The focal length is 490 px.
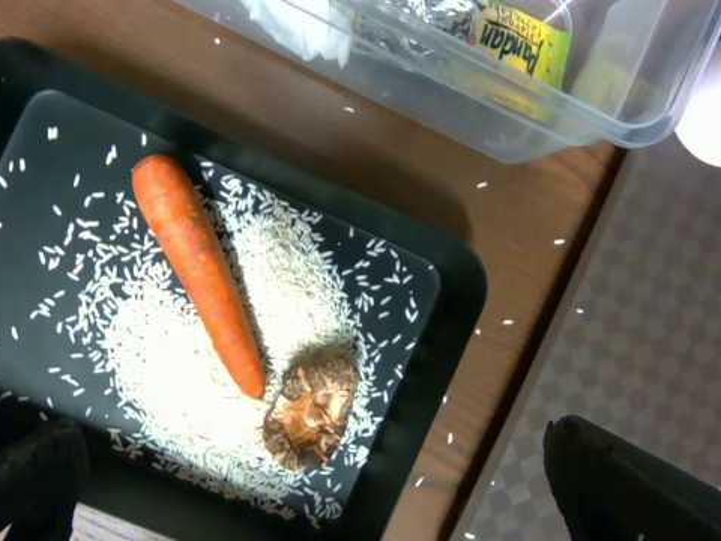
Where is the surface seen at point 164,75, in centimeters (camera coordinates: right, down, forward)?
(-10.8, -10.7, 26.0)

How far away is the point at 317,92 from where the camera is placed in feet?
0.901

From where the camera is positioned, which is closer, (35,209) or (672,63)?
(672,63)

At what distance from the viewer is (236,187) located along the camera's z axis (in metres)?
0.263

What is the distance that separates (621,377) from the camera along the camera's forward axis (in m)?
0.304

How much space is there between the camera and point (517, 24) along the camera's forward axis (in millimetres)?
279

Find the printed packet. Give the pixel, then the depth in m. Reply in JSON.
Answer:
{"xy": [517, 27], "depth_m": 0.279}

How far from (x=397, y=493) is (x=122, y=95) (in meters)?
0.242

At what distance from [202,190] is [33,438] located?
0.199 metres

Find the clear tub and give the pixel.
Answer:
(555, 136)

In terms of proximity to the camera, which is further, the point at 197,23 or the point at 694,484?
the point at 197,23

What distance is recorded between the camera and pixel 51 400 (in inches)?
9.70

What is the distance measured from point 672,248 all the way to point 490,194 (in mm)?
118

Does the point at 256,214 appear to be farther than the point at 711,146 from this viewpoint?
No

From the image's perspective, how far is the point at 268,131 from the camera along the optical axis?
27.0 centimetres

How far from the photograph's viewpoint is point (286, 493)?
0.270 meters

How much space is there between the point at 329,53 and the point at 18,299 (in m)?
0.209

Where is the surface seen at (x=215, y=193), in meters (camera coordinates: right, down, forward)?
(-0.080, -0.042, 0.261)

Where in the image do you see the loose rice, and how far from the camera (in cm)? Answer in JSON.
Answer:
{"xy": [187, 353], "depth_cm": 25.8}

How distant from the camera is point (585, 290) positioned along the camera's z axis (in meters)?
0.300
